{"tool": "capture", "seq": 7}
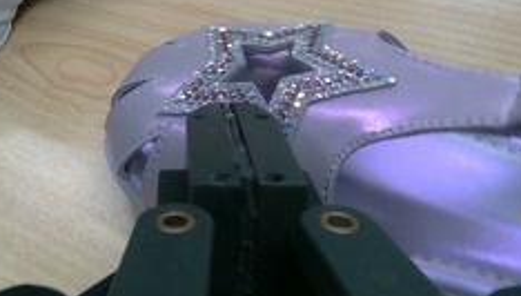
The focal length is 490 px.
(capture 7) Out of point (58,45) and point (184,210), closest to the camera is point (184,210).
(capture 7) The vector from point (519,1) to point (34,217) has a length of 193 mm.
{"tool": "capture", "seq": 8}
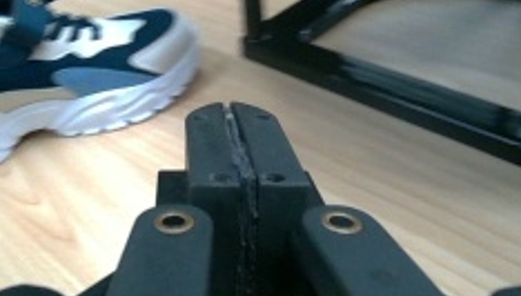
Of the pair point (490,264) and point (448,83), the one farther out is point (448,83).
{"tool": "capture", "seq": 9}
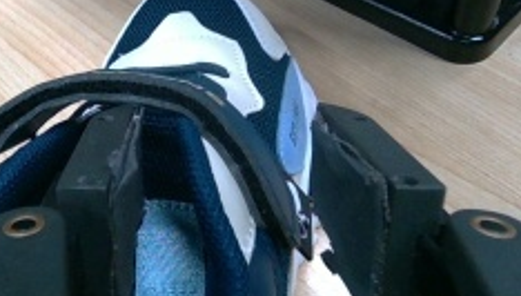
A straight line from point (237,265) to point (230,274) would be 2 mm long.
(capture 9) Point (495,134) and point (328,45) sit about 79 mm from each other.
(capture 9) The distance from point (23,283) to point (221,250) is 46 mm.
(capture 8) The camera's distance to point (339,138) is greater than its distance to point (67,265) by 59 mm.
